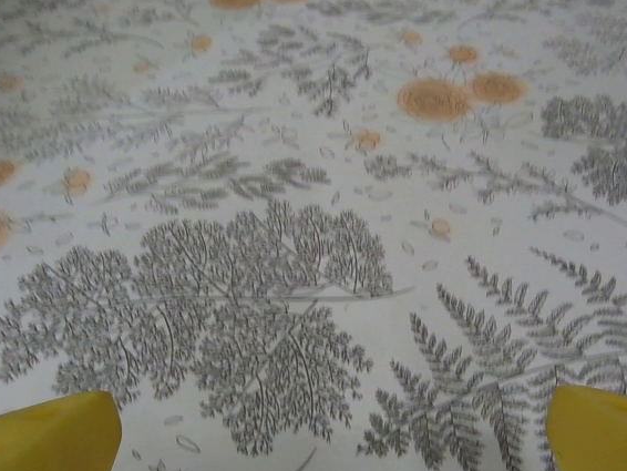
| which farther the spot at pixel (309, 422) vs the spot at pixel (389, 273) | spot at pixel (389, 273) |
| range to the spot at pixel (21, 426) (centimeters) | 7.6 |
| the spot at pixel (3, 205) depth from viewpoint (centimeters) | 20.7 |
| the spot at pixel (450, 452) distance from lens (centimeters) | 13.6 |
